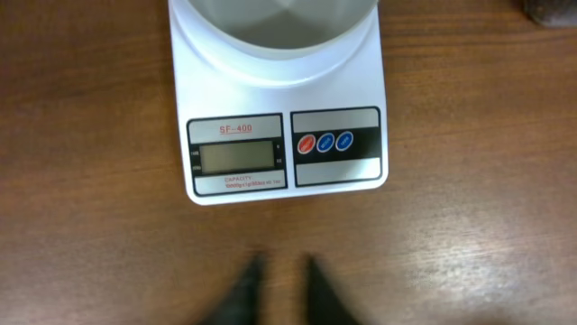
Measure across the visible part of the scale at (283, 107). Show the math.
Actual span ≈ 15.2 cm
Edge pixels: (176, 103), (384, 87)
Span in the image = √((384 − 176)² + (103 − 87)²) = 209 px
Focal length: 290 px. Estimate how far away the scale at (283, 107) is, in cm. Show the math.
Depth = focal length × actual span / span in the image = 290 × 15.2 / 209 = 21.1 cm
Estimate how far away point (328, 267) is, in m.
0.24
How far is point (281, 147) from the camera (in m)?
0.21
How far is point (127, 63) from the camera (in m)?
0.22
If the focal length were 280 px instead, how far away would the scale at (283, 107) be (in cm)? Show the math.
Depth = focal length × actual span / span in the image = 280 × 15.2 / 209 = 20.4 cm
